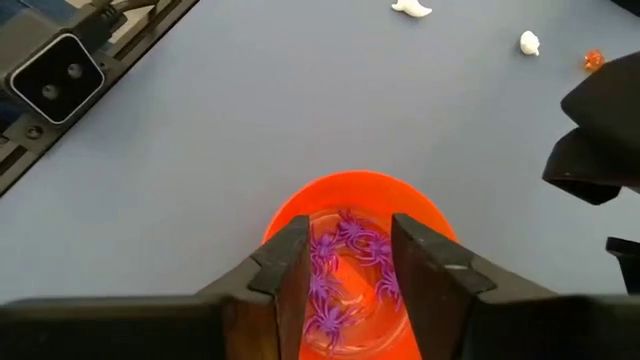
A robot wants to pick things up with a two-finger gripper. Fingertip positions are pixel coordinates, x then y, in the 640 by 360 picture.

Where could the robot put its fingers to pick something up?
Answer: [[514, 20], [534, 75]]

